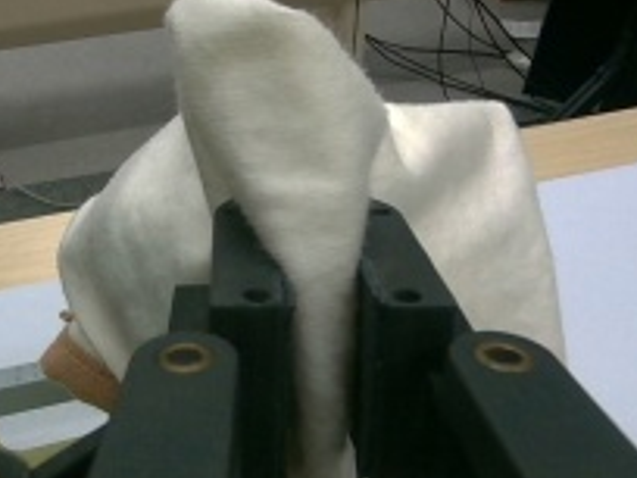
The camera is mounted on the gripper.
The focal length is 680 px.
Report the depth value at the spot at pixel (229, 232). ~9.4 centimetres
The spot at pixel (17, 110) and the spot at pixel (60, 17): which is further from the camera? the spot at pixel (17, 110)
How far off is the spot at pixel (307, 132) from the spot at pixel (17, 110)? ~208.2 centimetres
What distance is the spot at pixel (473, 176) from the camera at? ~14.2 centimetres
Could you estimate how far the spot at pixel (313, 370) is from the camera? ~8.9 centimetres
